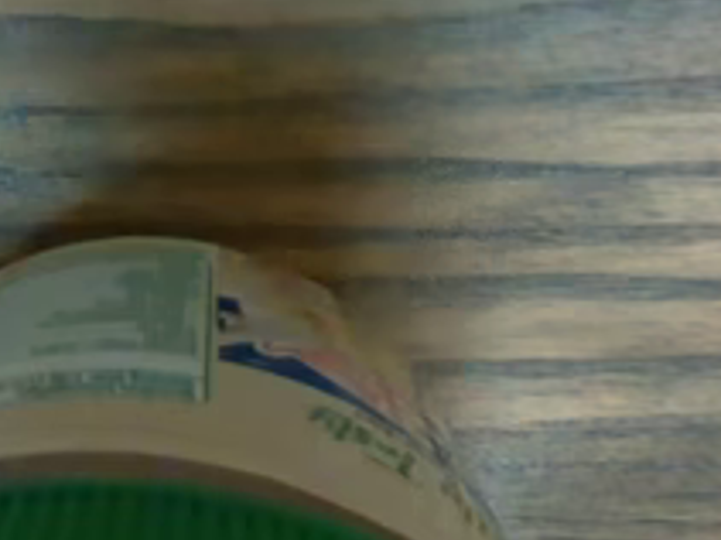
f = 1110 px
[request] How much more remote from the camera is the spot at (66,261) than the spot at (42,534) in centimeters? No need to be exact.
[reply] 5 centimeters.
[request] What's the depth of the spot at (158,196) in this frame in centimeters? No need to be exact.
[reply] 12 centimeters.
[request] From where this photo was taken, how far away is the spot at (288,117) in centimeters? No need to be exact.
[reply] 12 centimeters.
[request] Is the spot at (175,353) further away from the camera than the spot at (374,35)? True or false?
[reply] False.
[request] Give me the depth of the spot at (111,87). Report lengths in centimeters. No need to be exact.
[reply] 11 centimeters.
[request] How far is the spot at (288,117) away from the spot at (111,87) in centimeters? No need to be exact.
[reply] 2 centimeters.
